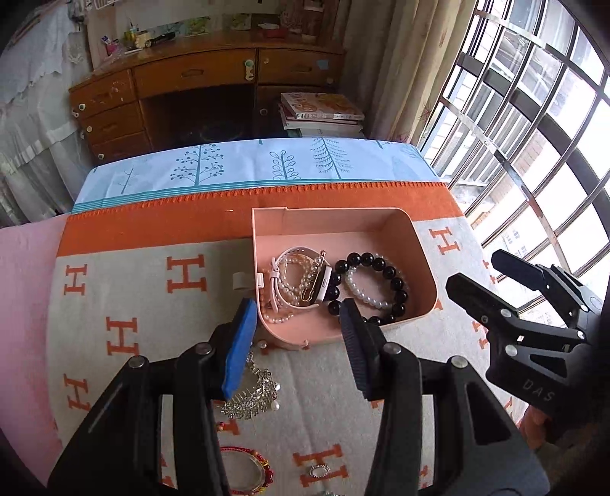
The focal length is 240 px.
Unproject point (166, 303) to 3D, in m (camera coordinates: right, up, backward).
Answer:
(-0.139, -0.067, -0.211)

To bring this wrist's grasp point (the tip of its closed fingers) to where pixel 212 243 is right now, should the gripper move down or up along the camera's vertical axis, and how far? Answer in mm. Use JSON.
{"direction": "up", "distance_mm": 30}

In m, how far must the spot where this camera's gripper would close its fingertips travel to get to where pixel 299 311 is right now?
0.098

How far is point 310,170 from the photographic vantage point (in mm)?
343

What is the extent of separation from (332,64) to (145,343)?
3.389 ft

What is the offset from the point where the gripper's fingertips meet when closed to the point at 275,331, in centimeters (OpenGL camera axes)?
(-2.3, -5.3, -8.1)

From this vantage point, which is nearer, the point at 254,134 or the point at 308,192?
the point at 308,192

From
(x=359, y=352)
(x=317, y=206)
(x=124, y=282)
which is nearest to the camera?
(x=359, y=352)

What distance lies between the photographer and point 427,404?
0.593ft

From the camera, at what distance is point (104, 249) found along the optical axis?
228 mm

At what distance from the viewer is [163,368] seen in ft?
0.219

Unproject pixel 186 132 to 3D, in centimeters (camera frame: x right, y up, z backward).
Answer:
(-57.5, 54.8, -101.5)

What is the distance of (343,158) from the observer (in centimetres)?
37.3

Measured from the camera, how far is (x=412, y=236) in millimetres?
245

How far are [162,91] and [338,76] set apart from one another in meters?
0.726

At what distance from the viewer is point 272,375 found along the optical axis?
191mm

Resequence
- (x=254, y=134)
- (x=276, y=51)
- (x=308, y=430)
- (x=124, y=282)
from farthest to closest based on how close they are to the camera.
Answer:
(x=254, y=134) > (x=276, y=51) > (x=124, y=282) > (x=308, y=430)

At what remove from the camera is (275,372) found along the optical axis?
0.193 metres

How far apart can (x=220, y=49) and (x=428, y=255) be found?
0.910 metres

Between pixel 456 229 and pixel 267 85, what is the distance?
0.851 metres

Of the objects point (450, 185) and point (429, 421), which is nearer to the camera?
point (429, 421)

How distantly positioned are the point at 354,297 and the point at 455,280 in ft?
0.420

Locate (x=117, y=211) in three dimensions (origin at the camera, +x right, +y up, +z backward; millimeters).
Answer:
(-259, 41, -260)

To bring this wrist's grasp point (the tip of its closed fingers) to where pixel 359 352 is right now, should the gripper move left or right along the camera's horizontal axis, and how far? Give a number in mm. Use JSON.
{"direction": "right", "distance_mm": 24}

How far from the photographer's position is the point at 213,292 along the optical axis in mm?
227

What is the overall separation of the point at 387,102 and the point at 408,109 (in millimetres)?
75

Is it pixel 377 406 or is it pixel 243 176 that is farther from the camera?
pixel 243 176
